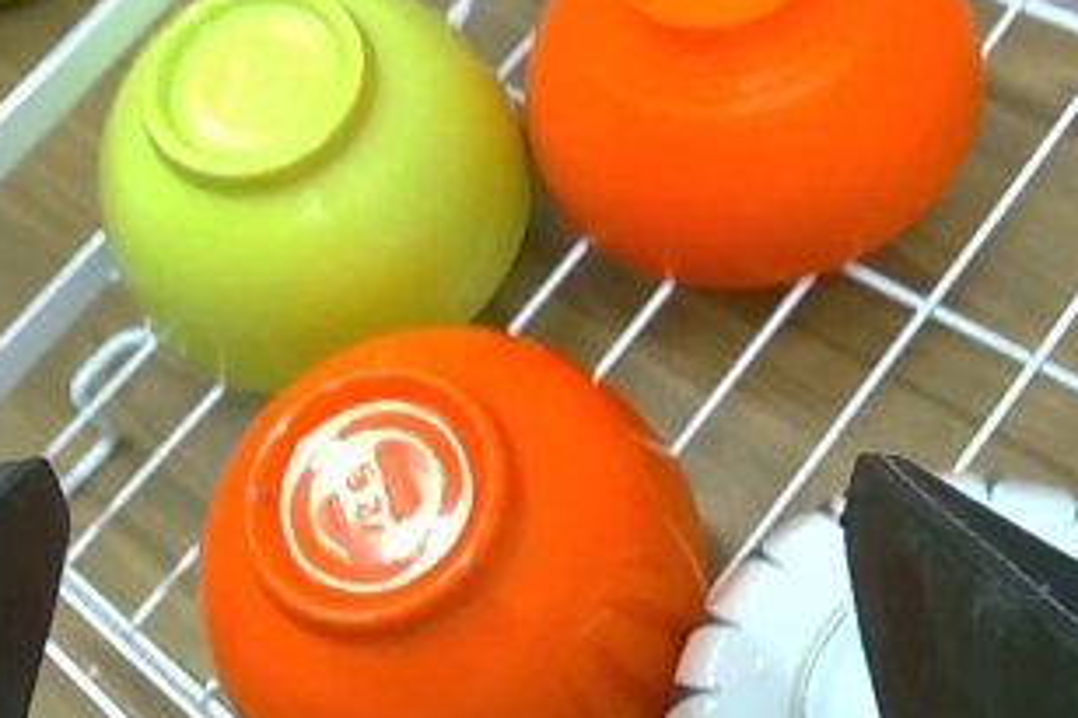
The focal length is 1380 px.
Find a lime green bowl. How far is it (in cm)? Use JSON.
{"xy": [309, 166], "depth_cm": 30.1}
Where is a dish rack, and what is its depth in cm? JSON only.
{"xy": [1048, 330], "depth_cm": 34.6}
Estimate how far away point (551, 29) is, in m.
0.33
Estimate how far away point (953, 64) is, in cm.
30.8
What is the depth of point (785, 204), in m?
0.30
